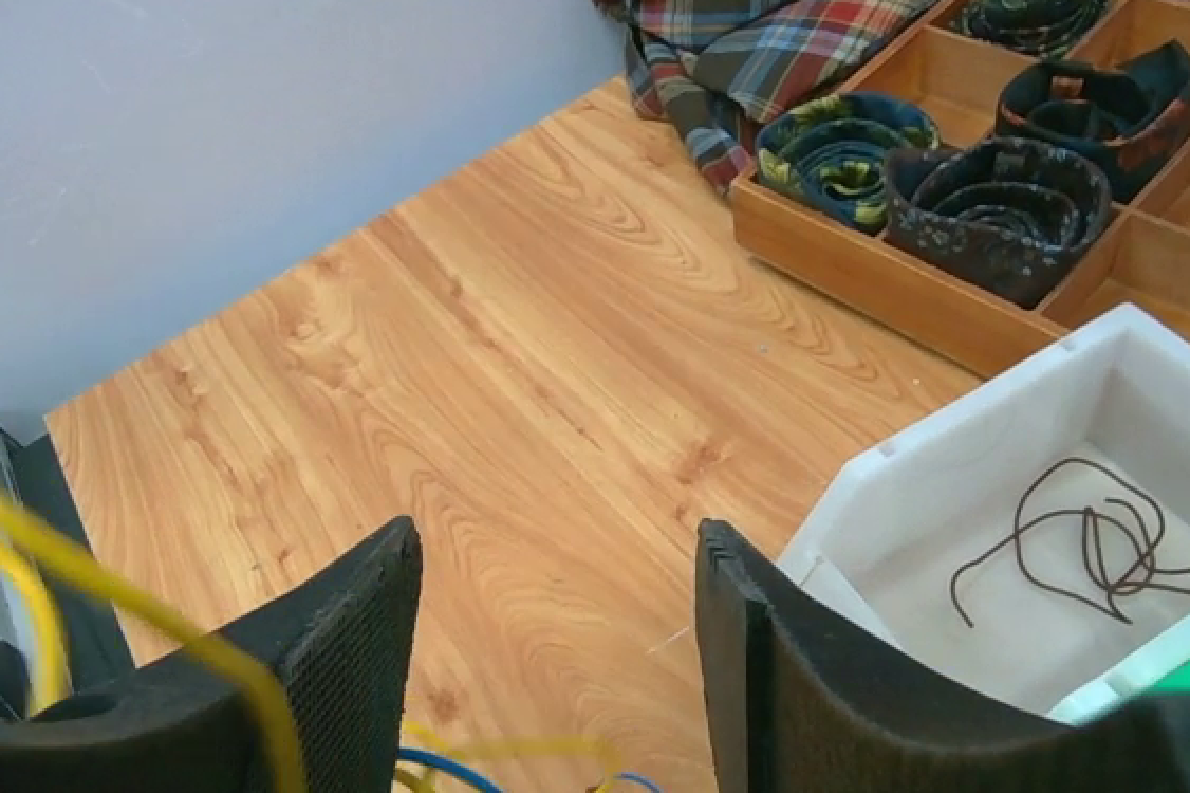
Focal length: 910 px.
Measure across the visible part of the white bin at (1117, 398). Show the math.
True size ≈ 12.1 cm
Edge pixels: (996, 379), (1182, 662)
Apparent size = √((1182 − 996)² + (662 − 379)²) = 339 px
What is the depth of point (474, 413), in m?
0.511
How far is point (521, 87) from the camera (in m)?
0.704
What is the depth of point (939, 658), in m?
0.371
